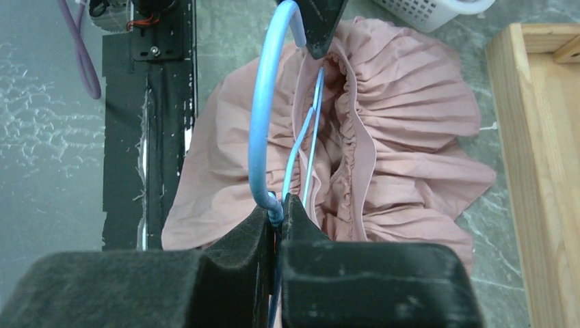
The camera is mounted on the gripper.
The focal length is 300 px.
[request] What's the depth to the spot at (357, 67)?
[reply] 12.7 inches
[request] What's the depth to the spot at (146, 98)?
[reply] 15.9 inches
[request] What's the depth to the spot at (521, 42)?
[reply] 15.1 inches
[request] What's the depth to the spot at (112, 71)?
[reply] 16.3 inches
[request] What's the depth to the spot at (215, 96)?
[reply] 15.9 inches
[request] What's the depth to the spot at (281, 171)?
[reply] 12.4 inches
